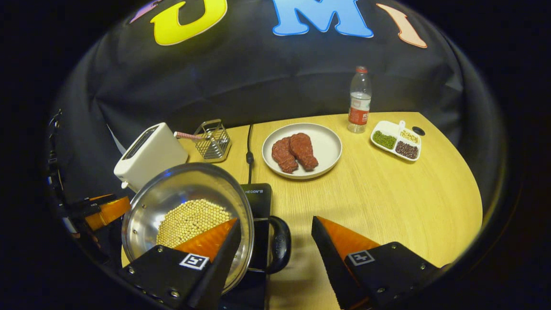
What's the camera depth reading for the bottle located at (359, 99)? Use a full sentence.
The z-distance from the camera to the bottle located at (359, 99) is 34.4 cm.

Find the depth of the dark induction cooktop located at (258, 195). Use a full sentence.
The range from the camera to the dark induction cooktop located at (258, 195) is 26.0 cm.

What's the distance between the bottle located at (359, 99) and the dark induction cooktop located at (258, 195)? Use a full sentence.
The bottle located at (359, 99) and the dark induction cooktop located at (258, 195) sit about 37.0 cm from each other.

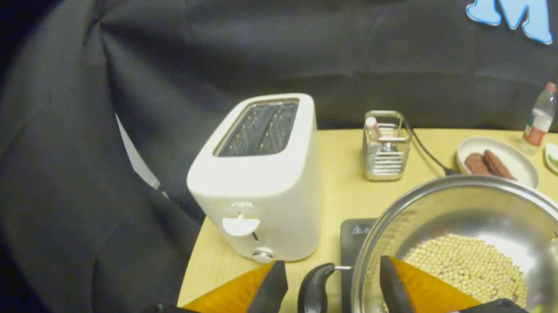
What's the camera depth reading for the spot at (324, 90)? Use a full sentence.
The z-distance from the camera to the spot at (324, 90) is 49.0 cm.

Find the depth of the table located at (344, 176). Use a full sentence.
The range from the camera to the table located at (344, 176) is 42.3 cm.

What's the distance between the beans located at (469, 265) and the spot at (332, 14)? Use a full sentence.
The beans located at (469, 265) and the spot at (332, 14) sit about 52.5 cm from each other.

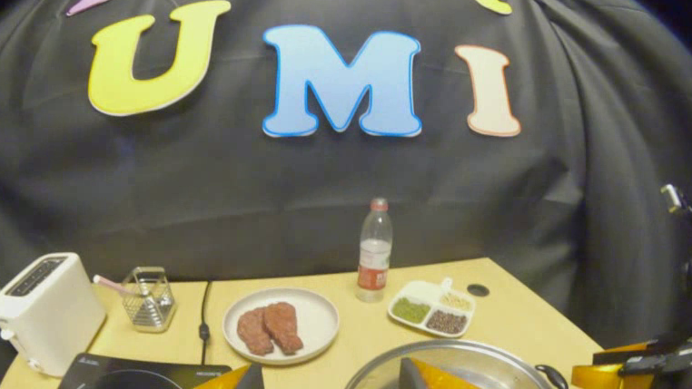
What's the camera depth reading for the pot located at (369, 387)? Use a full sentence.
The z-distance from the camera to the pot located at (369, 387) is 28.2 cm.

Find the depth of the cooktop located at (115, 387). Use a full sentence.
The range from the camera to the cooktop located at (115, 387) is 20.7 cm.

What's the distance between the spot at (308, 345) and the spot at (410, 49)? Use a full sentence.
The spot at (308, 345) and the spot at (410, 49) sit about 74.9 cm from each other.

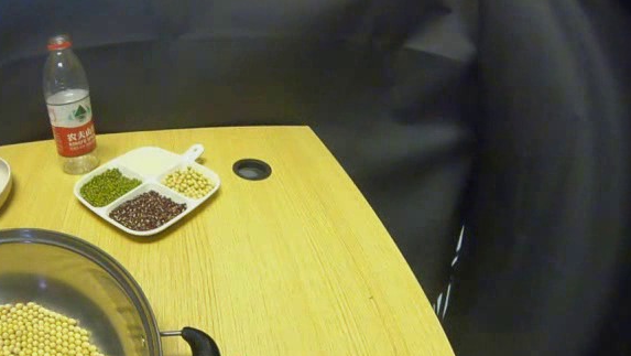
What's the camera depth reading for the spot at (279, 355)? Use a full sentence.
The z-distance from the camera to the spot at (279, 355) is 26.2 cm.

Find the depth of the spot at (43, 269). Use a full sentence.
The range from the camera to the spot at (43, 269) is 21.8 cm.

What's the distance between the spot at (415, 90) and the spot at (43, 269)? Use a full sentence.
The spot at (415, 90) and the spot at (43, 269) sit about 66.4 cm from each other.

